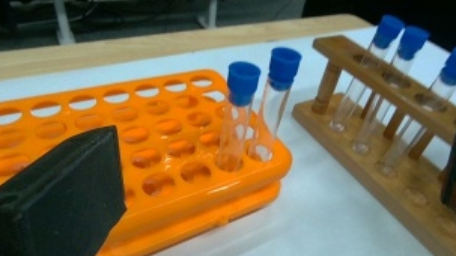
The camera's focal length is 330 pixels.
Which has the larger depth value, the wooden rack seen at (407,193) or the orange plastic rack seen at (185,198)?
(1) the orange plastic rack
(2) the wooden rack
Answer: 2
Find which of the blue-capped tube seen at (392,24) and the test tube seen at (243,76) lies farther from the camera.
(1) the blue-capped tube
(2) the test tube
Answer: 1
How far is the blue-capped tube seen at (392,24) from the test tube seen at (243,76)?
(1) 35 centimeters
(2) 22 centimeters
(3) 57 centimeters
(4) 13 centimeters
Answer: 4
